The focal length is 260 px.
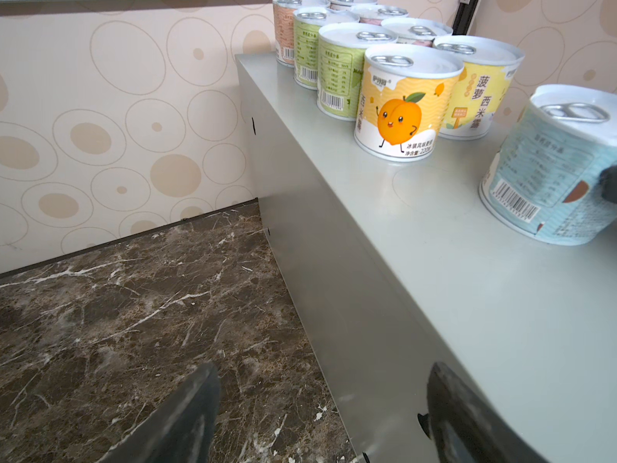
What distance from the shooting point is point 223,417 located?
1.298 ft

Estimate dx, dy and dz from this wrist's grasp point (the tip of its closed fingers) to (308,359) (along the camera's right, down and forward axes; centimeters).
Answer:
(-0.3, 15.6, 35.3)

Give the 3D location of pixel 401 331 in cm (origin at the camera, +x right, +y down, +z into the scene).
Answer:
(5.5, 5.5, 15.1)

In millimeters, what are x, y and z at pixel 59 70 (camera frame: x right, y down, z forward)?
(-395, -241, 434)

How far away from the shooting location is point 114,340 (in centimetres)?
47.4

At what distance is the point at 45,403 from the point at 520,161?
0.65 m

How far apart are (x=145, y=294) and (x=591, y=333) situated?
619mm

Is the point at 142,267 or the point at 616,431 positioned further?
the point at 142,267

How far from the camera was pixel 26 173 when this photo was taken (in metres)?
0.50

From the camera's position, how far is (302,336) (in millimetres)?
474

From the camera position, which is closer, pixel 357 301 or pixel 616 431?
pixel 616 431

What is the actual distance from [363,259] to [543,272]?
0.335 feet

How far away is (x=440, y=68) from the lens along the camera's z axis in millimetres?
188

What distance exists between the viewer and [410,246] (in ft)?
0.50

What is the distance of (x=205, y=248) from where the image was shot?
60.6cm

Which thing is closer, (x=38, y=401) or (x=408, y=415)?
(x=408, y=415)

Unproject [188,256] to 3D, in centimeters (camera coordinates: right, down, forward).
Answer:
(-26.4, 5.3, 59.1)

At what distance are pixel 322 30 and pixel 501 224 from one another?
22.3 centimetres

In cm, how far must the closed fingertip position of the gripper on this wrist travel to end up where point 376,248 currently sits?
8.1

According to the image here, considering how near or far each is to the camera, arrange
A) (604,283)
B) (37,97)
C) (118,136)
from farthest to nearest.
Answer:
(118,136) → (37,97) → (604,283)

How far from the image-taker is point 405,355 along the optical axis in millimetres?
155

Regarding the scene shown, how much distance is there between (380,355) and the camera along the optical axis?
0.623 feet

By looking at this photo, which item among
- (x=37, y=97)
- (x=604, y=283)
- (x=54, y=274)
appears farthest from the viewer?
(x=54, y=274)

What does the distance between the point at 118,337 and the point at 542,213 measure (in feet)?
1.99

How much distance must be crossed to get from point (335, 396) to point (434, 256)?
326 millimetres

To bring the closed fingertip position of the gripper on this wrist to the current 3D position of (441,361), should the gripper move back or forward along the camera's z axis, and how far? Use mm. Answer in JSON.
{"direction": "forward", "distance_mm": 28}

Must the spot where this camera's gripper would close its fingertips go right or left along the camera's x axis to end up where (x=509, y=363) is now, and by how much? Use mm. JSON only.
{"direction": "right", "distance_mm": 85}
